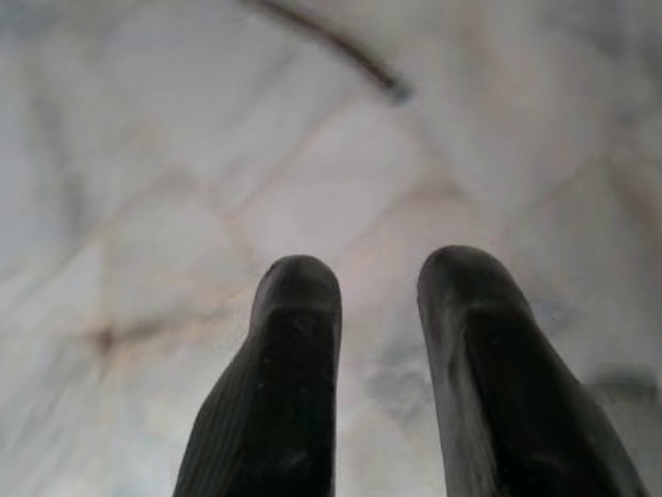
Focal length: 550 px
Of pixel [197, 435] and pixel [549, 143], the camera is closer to pixel [197, 435].
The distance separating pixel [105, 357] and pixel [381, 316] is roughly 36.0 cm.
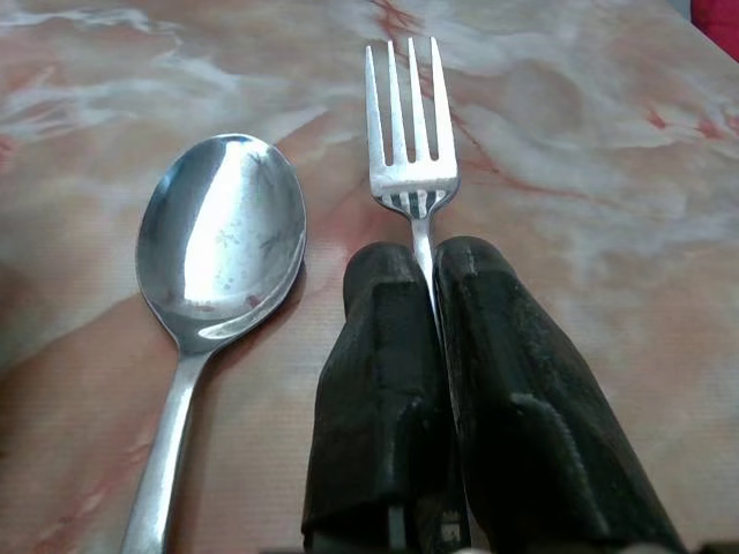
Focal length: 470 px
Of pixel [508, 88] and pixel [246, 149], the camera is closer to pixel [246, 149].
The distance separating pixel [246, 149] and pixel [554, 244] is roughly 9.5 cm.
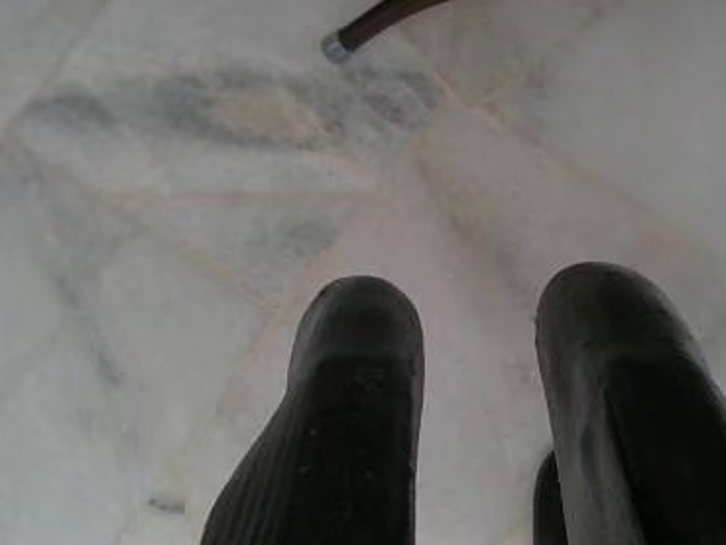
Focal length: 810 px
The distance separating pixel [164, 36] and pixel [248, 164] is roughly 15.8 cm.
